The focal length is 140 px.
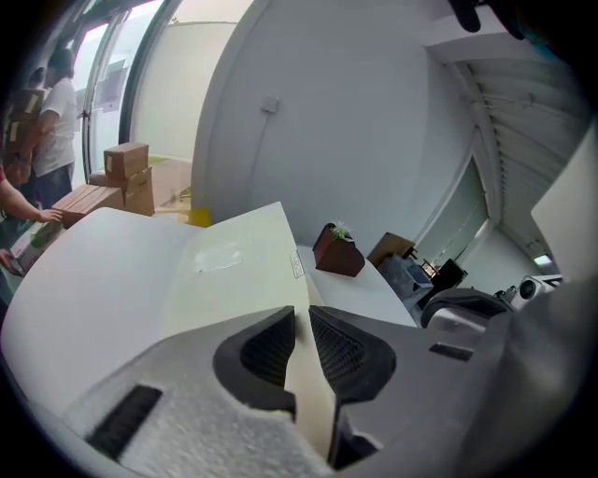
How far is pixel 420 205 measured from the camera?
114.1 cm

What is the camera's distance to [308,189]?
90.7 centimetres

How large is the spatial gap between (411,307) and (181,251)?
1.995 metres

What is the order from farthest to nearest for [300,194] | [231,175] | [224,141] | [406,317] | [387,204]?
[387,204], [300,194], [231,175], [224,141], [406,317]

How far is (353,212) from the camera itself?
1068mm

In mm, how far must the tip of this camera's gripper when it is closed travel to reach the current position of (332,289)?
298

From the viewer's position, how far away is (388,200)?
105.1 cm

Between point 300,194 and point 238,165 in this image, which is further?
point 300,194

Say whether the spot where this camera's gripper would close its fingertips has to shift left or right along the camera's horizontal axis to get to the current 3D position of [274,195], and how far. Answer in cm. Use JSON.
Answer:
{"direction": "left", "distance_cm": 17.5}

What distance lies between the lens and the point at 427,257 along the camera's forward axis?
65.03 inches

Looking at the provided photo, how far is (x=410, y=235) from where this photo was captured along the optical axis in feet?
4.494

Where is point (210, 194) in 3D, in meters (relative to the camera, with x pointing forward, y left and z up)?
(0.813, 0.581, 0.286)

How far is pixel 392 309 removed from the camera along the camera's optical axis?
1.266 feet

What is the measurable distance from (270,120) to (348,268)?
0.833m

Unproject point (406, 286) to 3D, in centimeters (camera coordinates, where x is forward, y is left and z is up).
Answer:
(107.2, -97.8, -43.8)

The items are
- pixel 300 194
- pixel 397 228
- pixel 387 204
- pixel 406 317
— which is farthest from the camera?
pixel 397 228

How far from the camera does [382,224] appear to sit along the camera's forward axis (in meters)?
1.194

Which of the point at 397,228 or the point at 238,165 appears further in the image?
the point at 397,228

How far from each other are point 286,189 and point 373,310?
2.638 feet

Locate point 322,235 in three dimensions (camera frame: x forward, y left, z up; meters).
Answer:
(0.466, -0.077, 0.009)

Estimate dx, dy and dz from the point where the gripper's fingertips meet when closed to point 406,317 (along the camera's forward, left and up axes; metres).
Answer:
(0.258, -0.350, -0.214)

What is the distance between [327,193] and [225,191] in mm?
679

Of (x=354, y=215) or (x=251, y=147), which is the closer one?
(x=251, y=147)

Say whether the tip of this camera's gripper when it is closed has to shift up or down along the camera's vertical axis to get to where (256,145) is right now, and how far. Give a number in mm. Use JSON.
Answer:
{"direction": "up", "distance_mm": 585}

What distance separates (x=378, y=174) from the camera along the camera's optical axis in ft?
2.975

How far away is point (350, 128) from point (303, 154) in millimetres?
344

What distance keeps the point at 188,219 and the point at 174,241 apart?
46.9 cm
